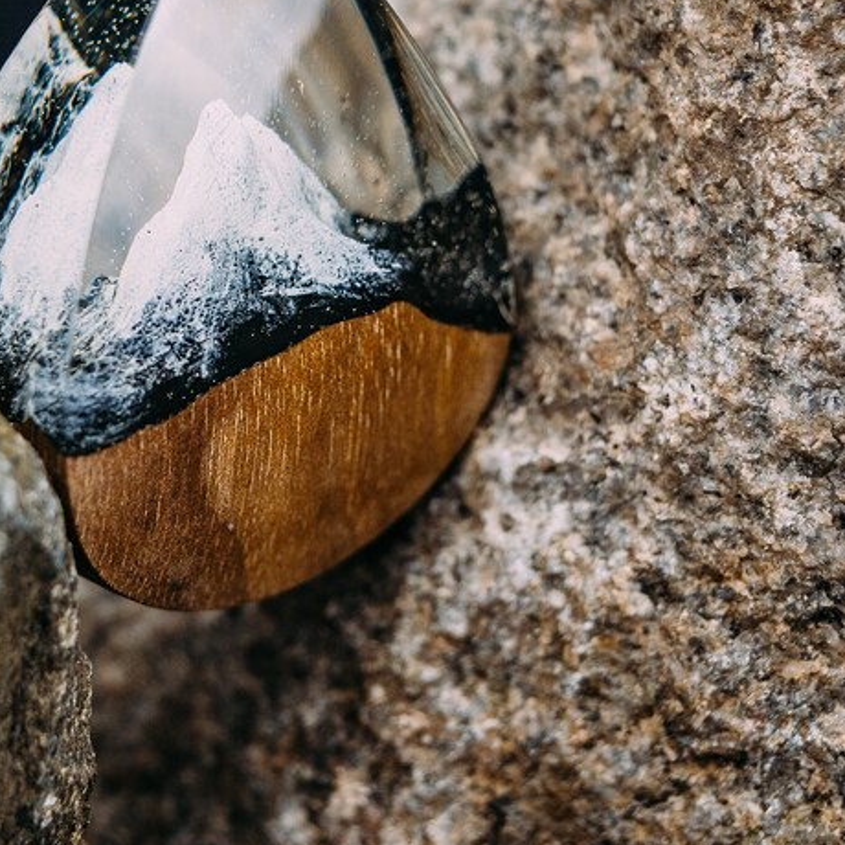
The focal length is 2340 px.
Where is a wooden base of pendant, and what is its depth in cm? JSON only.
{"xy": [278, 461], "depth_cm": 12.1}
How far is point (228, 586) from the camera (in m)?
0.124
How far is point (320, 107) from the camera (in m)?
0.121
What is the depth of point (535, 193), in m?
0.135
